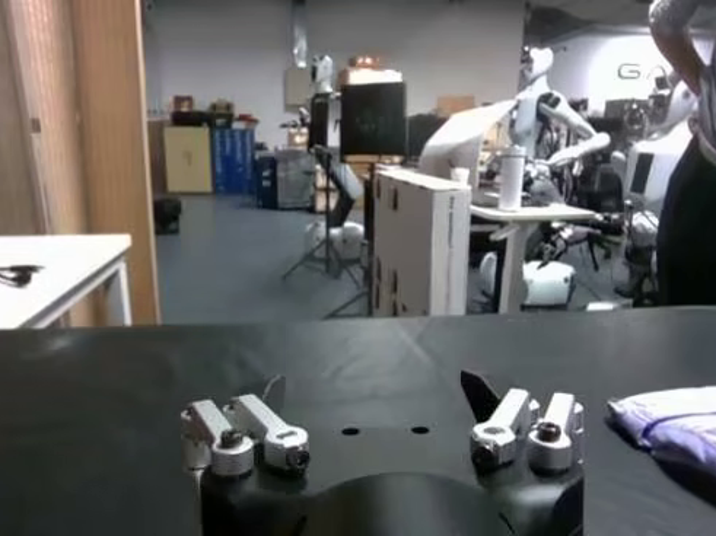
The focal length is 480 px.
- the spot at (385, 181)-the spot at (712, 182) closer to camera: the spot at (712, 182)
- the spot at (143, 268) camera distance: 2.0 m
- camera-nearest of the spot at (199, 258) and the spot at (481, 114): the spot at (481, 114)
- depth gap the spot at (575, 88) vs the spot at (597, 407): 6.2 m
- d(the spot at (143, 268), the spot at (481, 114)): 2.0 m
